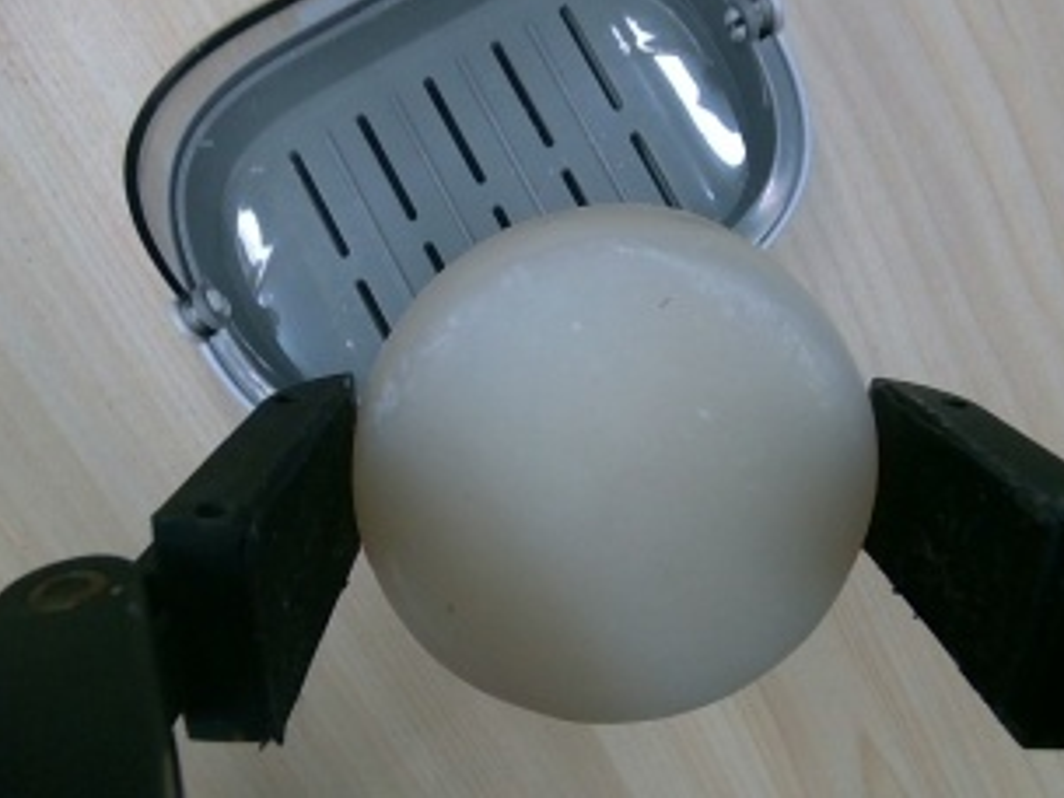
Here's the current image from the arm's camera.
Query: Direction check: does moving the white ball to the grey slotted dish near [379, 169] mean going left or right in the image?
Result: left
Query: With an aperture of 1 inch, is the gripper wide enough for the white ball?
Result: No.
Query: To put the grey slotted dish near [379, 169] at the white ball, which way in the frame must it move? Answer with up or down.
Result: down
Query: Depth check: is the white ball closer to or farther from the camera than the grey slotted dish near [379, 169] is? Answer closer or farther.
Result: closer
